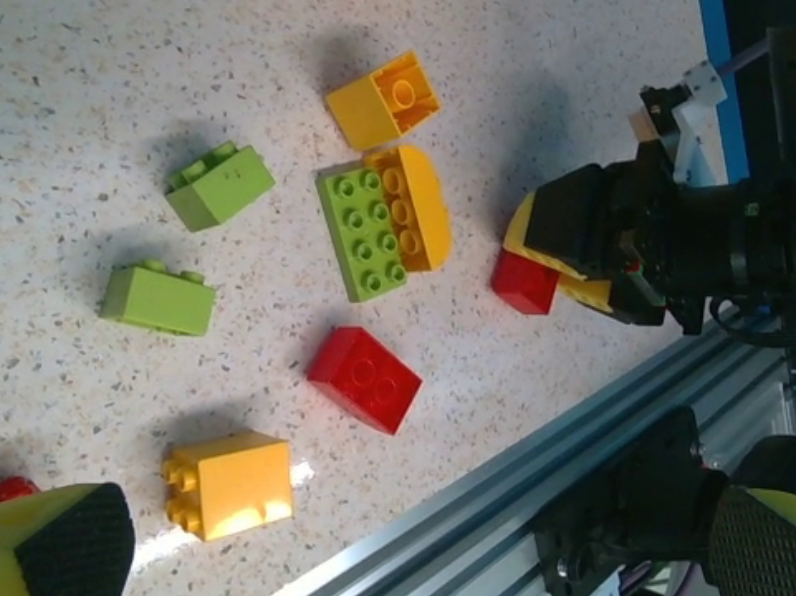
**Question:** On screen, is the light green brick located at (x=149, y=297) positioned down or up compared with the yellow lego located at (x=230, y=482)?
**Answer:** up

**Question:** If the goal is to move the gripper toward the light green brick located at (x=149, y=297), is the correct sideways direction left or right?
**Answer:** left

**Question:** How should the gripper move laterally to line up with the yellow lego located at (x=230, y=482): to the right or to the left?
**Answer:** left

